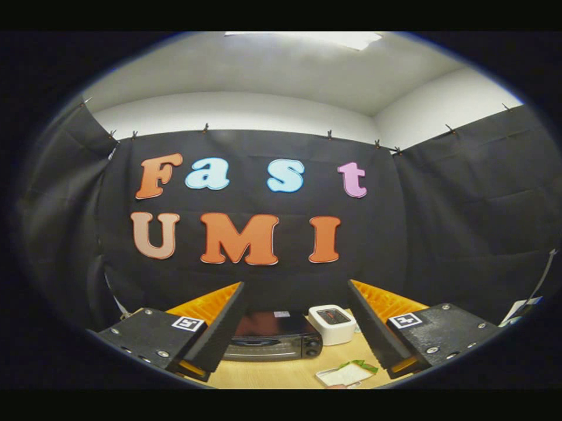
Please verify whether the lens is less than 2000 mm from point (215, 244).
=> yep
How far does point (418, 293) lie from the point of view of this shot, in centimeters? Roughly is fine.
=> 73
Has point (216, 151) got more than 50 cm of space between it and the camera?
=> yep
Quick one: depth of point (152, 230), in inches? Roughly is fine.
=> 30
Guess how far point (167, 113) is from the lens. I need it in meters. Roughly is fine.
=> 0.98
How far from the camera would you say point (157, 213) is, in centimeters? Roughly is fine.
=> 78
